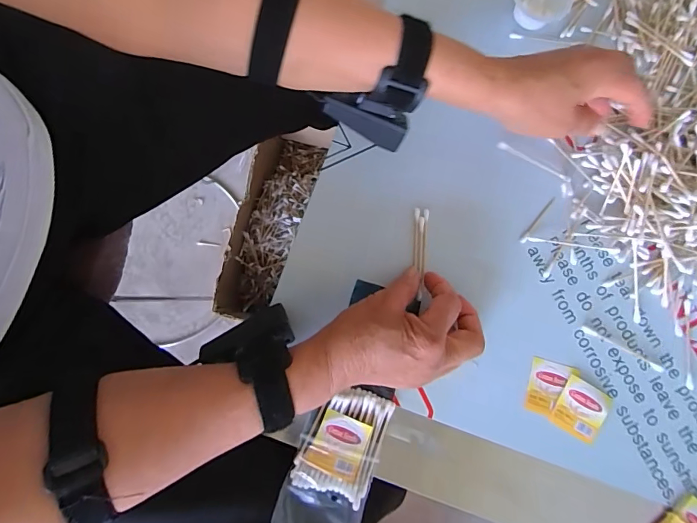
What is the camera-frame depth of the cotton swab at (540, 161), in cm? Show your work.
Opposite edges: (500, 141), (571, 177)
Physical size across the line of sight ~ 7.2 cm
Size in the image = sqrt((571 - 500)**2 + (177 - 141)**2) = 80 px
Focal length ~ 420 px
Distance = focal length * physical size / size in the image = 420 * 7.2 / 80 = 37.8 cm
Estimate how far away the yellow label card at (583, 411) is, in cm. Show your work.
Opposite edges: (594, 386), (568, 433)
Physical size across the line of sight ~ 4.5 cm
Size in the image = sqrt((594 - 568)**2 + (433 - 386)**2) = 54 px
Distance = focal length * physical size / size in the image = 420 * 4.5 / 54 = 35.0 cm
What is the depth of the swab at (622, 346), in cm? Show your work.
Opposite edges: (582, 325), (664, 368)
Physical size across the line of sight ~ 8.0 cm
Size in the image = sqrt((664 - 582)**2 + (368 - 325)**2) = 93 px
Distance = focal length * physical size / size in the image = 420 * 8.0 / 93 = 36.1 cm
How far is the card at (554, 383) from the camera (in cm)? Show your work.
Opposite edges: (556, 362), (540, 415)
Physical size across the line of sight ~ 4.6 cm
Size in the image = sqrt((556 - 540)**2 + (415 - 362)**2) = 55 px
Distance = focal length * physical size / size in the image = 420 * 4.6 / 55 = 35.1 cm
